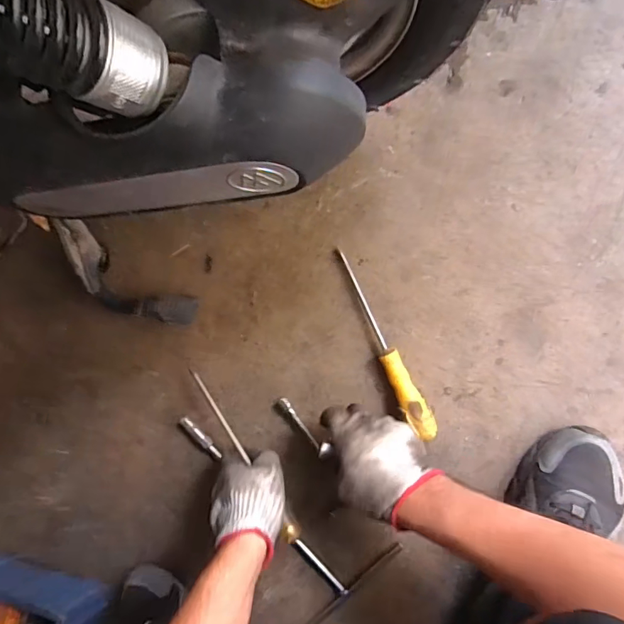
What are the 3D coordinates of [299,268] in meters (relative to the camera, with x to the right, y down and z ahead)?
(-0.010, -0.051, 0.582)

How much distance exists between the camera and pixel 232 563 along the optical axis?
0.40 m

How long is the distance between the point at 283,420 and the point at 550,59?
1.716 ft

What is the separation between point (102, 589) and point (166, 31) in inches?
25.01

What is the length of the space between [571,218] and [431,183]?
6.46 inches

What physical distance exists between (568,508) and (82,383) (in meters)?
0.61

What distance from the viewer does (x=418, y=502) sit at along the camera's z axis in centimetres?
37.5

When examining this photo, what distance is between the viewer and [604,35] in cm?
50.9

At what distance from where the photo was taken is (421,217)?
1.779ft

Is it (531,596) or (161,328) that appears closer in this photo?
(531,596)

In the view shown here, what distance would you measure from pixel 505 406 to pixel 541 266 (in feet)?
0.54

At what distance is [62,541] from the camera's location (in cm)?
64.0

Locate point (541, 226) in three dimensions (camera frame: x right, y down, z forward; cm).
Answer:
(26.3, -9.5, 50.3)

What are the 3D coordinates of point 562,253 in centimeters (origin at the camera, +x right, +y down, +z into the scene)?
(28.5, -6.5, 49.5)

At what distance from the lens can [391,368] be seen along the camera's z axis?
0.51 meters

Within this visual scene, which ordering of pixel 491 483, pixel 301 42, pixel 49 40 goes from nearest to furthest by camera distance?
pixel 49 40
pixel 301 42
pixel 491 483

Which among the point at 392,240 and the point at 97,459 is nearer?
the point at 392,240

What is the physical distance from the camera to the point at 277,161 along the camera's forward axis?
1.004ft

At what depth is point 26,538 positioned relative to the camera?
25.53 inches

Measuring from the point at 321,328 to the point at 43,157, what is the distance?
0.33 m

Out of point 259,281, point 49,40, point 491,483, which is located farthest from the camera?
point 259,281

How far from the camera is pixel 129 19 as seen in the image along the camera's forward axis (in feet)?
0.85

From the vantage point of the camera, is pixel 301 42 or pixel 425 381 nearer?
pixel 301 42
